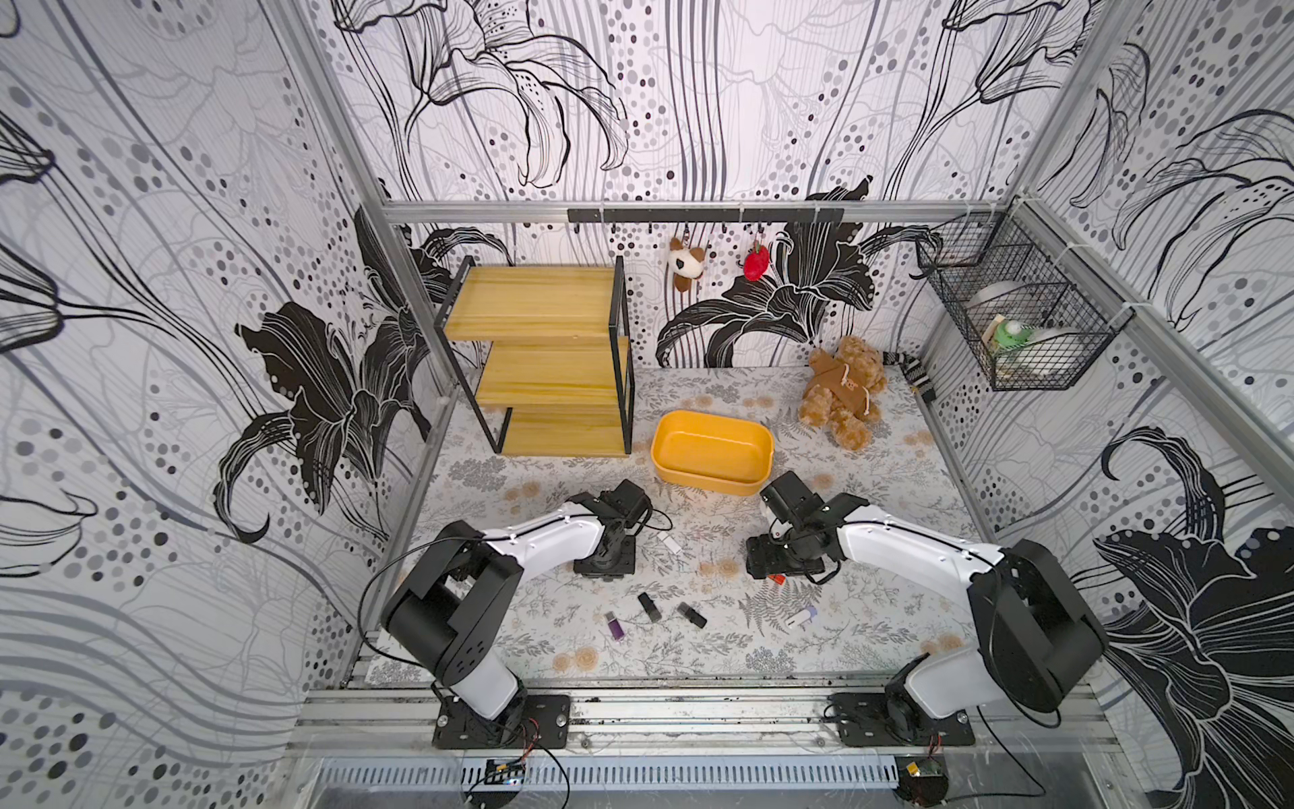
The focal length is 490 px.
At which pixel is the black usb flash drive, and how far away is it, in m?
(652, 611), 0.859 m
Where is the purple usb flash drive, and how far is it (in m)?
(616, 627), 0.845 m
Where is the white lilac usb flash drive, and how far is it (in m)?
(809, 613), 0.852 m
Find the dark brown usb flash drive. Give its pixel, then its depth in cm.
(699, 621), 85.0 cm
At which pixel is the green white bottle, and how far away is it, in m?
(1012, 334), 0.800 m
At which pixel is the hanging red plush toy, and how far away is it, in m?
(756, 261), 0.958 m
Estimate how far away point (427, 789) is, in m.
0.71
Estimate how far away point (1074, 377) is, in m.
0.77
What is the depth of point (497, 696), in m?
0.62
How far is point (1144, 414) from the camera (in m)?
0.70
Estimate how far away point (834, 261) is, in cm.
105.3
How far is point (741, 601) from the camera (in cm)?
87.4
